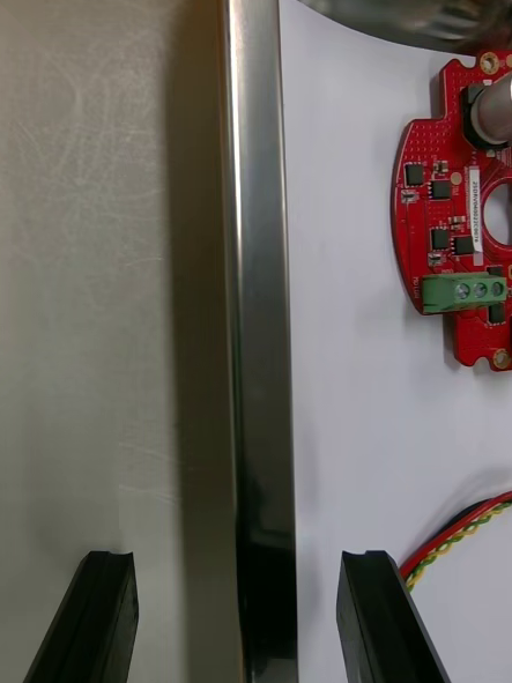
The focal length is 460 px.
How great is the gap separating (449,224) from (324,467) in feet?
0.258

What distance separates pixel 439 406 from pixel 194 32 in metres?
0.122

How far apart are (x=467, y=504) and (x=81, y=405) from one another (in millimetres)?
122

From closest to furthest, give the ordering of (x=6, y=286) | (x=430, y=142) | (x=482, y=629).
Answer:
1. (x=6, y=286)
2. (x=430, y=142)
3. (x=482, y=629)

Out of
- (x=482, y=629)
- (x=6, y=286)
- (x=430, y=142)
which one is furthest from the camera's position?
(x=482, y=629)

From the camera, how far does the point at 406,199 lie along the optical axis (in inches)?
5.11

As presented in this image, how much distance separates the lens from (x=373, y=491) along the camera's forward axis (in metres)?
0.133

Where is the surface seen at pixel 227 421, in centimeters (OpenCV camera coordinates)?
(-0.7, 2.0, 11.4)

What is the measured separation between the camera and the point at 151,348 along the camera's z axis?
0.353 ft

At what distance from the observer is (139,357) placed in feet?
0.349

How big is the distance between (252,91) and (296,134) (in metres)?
0.028

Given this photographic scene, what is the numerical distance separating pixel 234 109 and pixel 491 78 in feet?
0.294

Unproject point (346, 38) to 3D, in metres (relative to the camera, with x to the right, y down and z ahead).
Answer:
(0.024, -0.082, 0.123)

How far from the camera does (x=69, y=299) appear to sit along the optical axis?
0.100m

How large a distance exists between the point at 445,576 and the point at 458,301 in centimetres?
8.8

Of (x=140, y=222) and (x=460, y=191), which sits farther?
(x=460, y=191)

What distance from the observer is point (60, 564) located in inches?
4.01

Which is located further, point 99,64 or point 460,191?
point 460,191

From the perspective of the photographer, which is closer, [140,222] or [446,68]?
[140,222]

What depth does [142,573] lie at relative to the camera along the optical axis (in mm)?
109

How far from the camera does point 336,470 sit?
0.420 ft

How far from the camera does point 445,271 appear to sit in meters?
0.134

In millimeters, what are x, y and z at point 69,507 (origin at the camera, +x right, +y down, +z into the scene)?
(-43, 38, 102)
